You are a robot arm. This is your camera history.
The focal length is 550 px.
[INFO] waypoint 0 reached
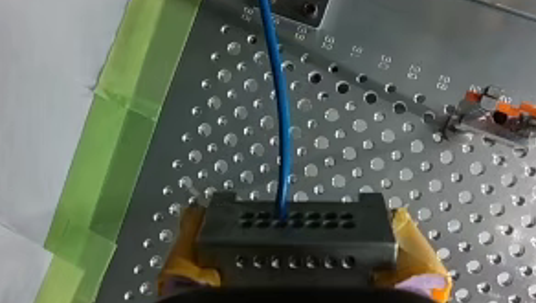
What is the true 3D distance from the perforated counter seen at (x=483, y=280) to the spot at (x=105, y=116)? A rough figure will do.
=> About 28 centimetres.
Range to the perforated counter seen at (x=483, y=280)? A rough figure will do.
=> About 35 centimetres.
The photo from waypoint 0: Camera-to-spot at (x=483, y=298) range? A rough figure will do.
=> About 35 centimetres.
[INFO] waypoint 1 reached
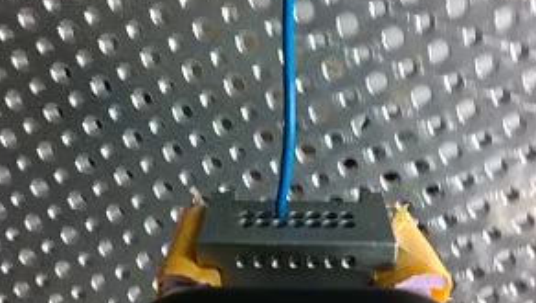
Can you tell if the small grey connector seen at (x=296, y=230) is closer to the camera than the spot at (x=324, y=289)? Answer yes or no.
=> No.
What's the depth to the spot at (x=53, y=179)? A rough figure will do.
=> About 28 centimetres.
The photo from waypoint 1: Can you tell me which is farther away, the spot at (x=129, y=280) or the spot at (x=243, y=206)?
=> The spot at (x=129, y=280).
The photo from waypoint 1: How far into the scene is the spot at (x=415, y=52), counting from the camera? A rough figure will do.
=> About 23 centimetres.
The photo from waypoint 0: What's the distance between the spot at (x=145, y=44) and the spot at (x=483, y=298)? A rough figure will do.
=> About 28 centimetres.
